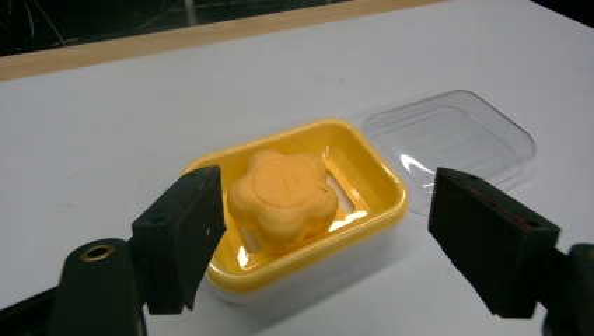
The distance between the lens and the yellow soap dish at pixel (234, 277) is 15.0 cm.
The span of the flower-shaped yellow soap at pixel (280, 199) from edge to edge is 6.1 cm.
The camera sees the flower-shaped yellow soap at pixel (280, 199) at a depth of 16.8 cm.
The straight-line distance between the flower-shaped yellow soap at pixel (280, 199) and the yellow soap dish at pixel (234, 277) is 4.7 cm.
